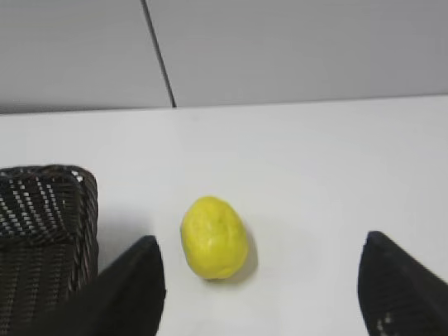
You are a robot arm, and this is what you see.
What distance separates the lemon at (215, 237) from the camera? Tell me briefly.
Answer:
Somewhere near 0.357m.
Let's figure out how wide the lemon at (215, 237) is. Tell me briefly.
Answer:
Looks like 0.059m.
